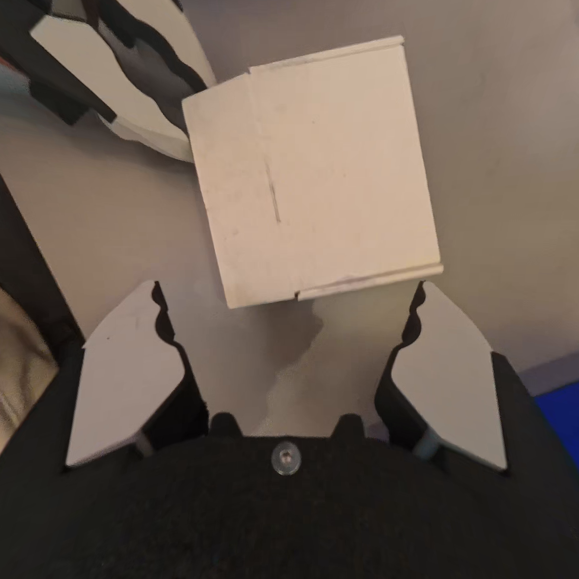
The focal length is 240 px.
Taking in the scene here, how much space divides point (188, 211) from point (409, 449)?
222mm

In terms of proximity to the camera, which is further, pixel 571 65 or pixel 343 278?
pixel 571 65

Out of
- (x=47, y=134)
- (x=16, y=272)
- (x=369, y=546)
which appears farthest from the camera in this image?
(x=16, y=272)

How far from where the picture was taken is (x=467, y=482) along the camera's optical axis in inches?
1.94

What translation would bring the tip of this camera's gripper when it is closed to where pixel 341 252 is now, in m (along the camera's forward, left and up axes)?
(0.021, -0.036, 0.015)

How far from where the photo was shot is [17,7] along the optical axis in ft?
0.363

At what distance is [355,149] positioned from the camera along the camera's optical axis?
0.161 m

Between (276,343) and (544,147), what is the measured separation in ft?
0.975

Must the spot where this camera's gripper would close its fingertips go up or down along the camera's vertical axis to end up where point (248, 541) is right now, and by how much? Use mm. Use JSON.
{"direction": "down", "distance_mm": 51}

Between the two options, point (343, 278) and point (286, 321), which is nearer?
point (343, 278)

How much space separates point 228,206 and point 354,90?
0.113 meters

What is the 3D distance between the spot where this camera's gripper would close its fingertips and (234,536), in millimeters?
115

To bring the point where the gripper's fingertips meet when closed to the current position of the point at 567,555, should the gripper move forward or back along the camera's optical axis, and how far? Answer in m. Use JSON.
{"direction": "back", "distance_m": 0.102}

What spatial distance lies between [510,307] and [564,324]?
0.054 meters

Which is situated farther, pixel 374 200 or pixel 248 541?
pixel 374 200

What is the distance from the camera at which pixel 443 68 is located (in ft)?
0.695

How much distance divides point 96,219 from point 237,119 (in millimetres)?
152

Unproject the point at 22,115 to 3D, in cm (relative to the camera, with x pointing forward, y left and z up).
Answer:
(20.7, 22.8, 14.9)

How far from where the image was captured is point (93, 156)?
0.210m

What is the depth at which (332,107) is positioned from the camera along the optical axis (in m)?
0.160

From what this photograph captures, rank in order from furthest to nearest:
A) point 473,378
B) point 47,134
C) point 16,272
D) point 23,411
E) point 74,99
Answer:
point 16,272
point 23,411
point 47,134
point 74,99
point 473,378

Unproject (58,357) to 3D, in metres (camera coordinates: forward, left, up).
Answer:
(0.286, 0.273, -0.080)

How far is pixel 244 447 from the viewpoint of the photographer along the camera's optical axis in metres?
0.051

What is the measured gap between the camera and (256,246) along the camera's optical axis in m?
0.168

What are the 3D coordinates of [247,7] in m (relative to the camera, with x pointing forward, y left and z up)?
(0.207, 0.036, 0.240)

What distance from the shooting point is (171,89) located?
0.209 m

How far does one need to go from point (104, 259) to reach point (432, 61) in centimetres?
33.5
